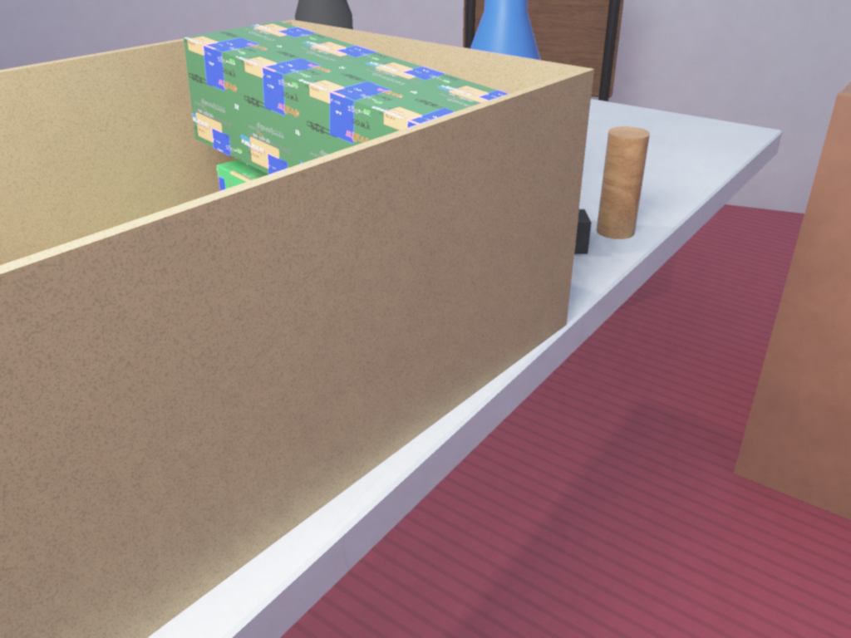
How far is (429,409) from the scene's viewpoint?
0.412 meters

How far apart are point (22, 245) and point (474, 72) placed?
0.995ft

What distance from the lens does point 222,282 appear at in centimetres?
27.3

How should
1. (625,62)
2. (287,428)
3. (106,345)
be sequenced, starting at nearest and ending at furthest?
(106,345), (287,428), (625,62)

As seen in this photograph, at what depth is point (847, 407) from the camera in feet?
4.309

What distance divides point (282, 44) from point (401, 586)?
1.025 metres

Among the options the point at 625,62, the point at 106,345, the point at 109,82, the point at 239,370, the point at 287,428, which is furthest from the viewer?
the point at 625,62

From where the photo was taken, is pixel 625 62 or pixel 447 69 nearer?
pixel 447 69

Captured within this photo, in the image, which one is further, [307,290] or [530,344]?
[530,344]

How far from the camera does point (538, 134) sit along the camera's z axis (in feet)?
1.321

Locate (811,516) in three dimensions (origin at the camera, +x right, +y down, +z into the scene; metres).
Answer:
(0.728, 0.372, 1.414)

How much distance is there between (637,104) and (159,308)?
266.5 centimetres

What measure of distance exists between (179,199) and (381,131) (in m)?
0.219

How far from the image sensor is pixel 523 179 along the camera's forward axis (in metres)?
0.407

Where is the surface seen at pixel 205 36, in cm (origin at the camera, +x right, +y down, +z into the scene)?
(-14.0, -18.0, 47.7)

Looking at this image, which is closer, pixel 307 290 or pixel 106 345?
pixel 106 345

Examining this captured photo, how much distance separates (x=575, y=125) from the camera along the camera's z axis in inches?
16.95

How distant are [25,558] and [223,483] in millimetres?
79

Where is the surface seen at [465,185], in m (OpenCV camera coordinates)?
(0.020, -0.065, 0.368)

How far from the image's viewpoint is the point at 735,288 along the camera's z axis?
2.183 m

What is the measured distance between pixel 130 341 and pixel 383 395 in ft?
0.488

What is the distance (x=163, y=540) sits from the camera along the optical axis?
293 mm

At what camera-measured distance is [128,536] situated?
279 mm
